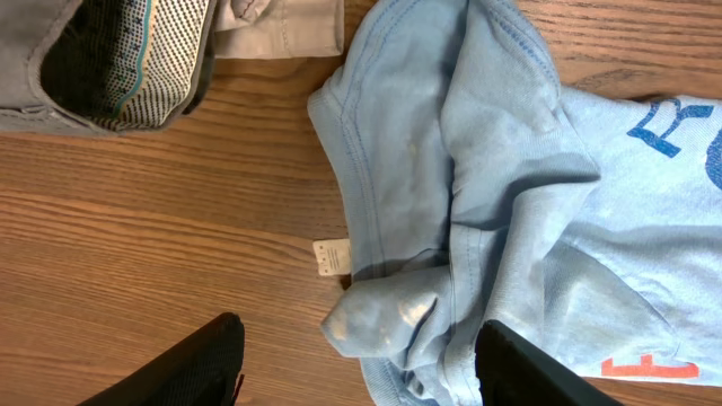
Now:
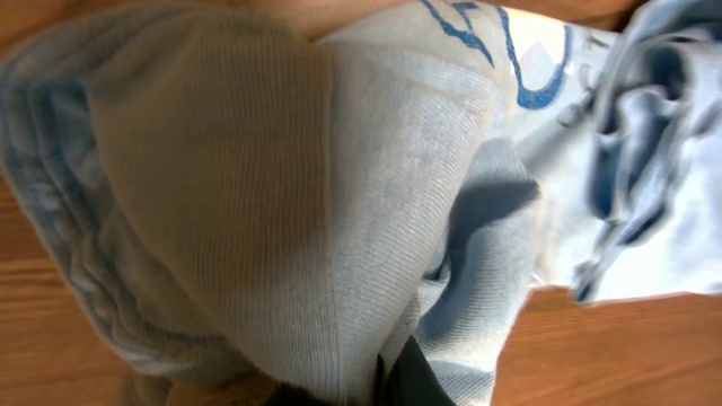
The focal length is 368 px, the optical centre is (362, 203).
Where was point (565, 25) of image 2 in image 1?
out of view
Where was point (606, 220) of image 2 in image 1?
out of view
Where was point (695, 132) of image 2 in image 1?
out of view
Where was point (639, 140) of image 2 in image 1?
out of view
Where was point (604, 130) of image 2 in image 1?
out of view
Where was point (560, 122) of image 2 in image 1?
out of view
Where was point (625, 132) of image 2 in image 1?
out of view
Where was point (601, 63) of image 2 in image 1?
out of view
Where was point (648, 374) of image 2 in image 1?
out of view
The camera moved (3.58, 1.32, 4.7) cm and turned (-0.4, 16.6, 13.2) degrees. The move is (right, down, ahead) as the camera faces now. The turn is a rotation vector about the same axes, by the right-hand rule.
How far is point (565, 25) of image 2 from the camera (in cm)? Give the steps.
In image 1: out of view, so can't triangulate
Depth by eye ~ 17.3 cm
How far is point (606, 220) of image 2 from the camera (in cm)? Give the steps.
In image 1: out of view, so can't triangulate
Depth by eye ~ 21.9 cm
